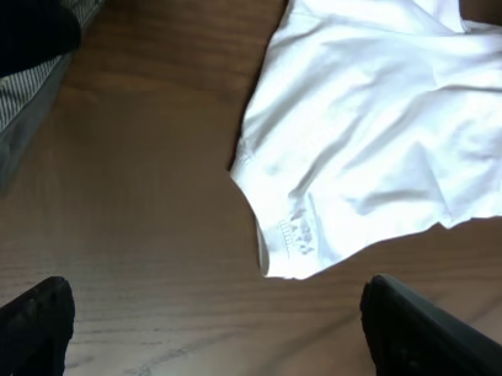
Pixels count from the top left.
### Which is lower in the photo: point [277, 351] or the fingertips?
point [277, 351]

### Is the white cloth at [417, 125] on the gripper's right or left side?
right

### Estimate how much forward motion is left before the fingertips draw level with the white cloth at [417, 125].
27.8 centimetres

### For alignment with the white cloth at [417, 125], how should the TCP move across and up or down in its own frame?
right by 18.6 centimetres, then down by 6.8 centimetres

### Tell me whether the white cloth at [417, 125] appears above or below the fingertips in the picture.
above

